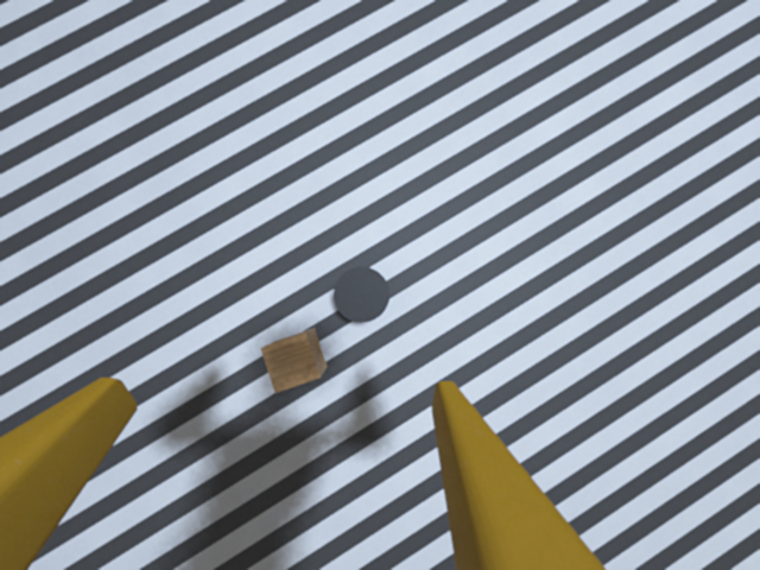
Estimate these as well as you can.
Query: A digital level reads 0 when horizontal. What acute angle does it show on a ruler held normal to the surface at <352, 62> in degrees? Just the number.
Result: 90
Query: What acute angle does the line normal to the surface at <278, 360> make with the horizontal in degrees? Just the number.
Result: 90
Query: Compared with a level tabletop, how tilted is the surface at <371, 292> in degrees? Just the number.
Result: 0
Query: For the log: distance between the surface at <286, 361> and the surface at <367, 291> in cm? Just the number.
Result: 7.3
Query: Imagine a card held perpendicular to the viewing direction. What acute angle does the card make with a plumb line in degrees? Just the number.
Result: 87
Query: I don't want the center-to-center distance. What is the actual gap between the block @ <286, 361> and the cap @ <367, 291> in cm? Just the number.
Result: 2.5
